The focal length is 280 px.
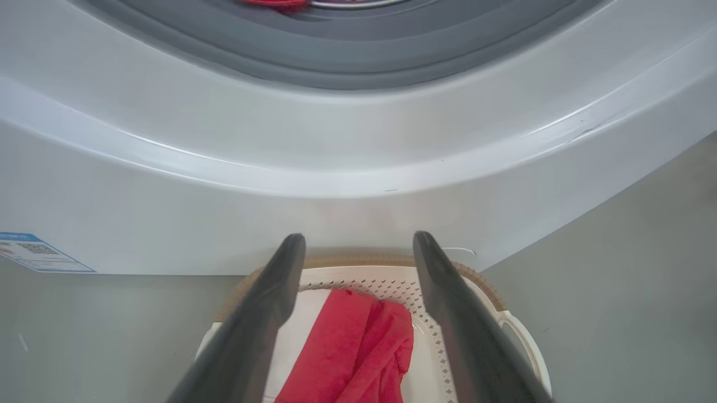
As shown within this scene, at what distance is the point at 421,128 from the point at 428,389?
0.348 meters

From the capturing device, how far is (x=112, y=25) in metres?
0.115

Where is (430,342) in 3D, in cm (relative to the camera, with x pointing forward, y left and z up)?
(36.5, -9.8, -19.9)

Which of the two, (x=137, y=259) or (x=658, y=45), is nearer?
(x=658, y=45)

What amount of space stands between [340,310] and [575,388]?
0.430 m

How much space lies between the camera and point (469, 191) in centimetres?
22.2

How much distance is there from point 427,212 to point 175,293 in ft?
1.115

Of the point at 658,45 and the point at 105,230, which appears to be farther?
the point at 105,230

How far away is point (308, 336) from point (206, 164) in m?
0.200

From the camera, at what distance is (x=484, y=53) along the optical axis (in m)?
0.140

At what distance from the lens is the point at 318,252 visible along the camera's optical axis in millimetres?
314

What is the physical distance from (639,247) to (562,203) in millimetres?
642

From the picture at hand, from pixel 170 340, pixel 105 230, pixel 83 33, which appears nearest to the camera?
pixel 83 33

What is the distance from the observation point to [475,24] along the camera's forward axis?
0.481ft

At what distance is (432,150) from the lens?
20.2 centimetres

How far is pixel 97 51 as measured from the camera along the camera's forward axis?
0.123 meters

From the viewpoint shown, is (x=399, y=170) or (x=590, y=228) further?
(x=590, y=228)

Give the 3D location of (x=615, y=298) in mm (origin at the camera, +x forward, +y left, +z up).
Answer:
(541, -531, -212)

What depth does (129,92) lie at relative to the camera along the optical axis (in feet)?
0.469

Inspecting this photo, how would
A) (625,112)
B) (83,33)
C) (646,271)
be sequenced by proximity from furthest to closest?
(646,271)
(625,112)
(83,33)

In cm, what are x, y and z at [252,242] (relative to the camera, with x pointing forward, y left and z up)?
(27.8, 10.7, -4.9)

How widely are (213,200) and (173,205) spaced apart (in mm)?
31

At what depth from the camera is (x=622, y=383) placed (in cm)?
44.3
